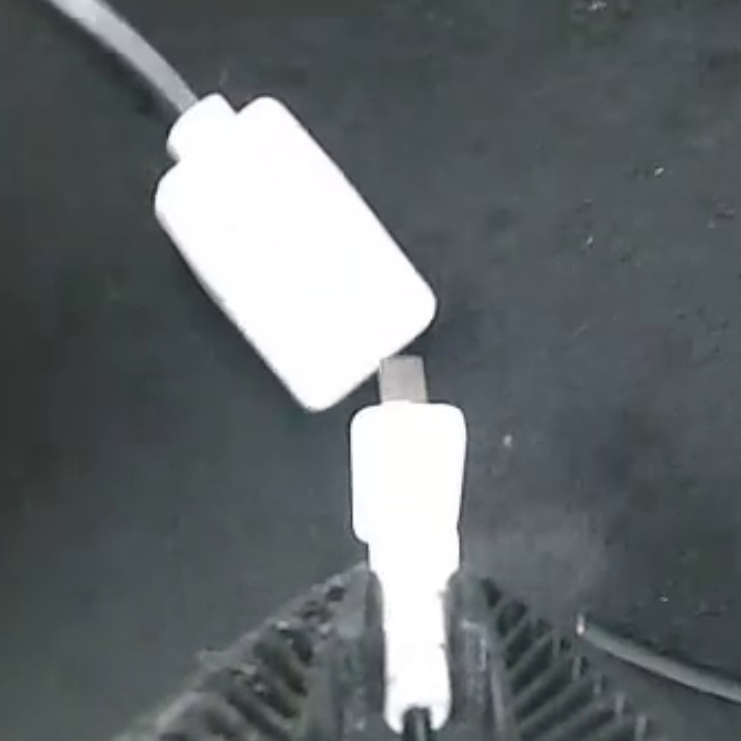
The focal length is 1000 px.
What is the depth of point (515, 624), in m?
0.12
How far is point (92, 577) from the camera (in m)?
0.21
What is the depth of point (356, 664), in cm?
11.9
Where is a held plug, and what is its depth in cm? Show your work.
Position in the image: (409, 480)
Edge pixels: (367, 544), (460, 544)
Apparent size = 460 - 367 = 93 px
True size: about 1.3 cm
Distance from the camera = focal length * true size / apparent size = 1000 * 1.3 / 93 = 14.0 cm
